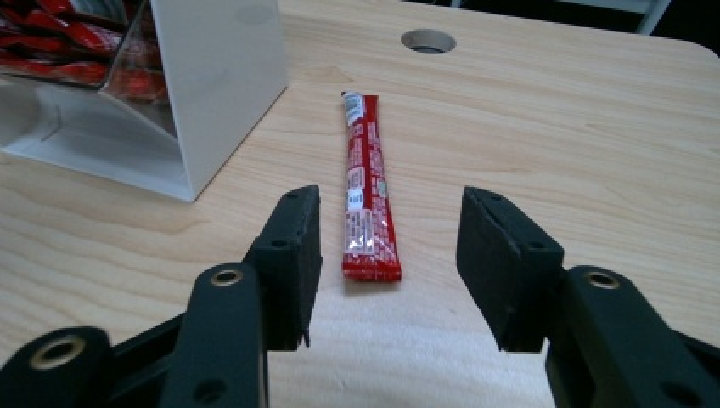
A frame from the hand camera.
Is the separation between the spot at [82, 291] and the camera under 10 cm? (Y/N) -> N
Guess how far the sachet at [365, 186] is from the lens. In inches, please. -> Approximately 7.7 in
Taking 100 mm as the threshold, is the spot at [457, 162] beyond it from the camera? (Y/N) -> Y
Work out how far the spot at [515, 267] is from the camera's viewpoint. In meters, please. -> Approximately 0.075 m
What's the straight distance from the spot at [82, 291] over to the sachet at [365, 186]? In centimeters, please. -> Approximately 14.1 cm
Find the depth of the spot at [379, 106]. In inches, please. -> Approximately 10.5 in
